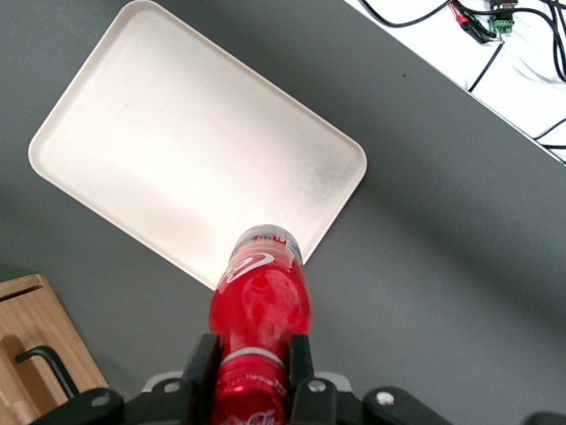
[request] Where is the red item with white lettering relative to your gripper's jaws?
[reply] Between the jaws
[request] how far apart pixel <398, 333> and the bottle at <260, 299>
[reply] about 44.0 cm
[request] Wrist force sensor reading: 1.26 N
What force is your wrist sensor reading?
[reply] 1.26 N
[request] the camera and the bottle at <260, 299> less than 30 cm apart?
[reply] yes
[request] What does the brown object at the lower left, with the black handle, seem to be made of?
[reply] Wood
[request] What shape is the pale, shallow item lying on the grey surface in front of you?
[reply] Rectangle with rounded corners
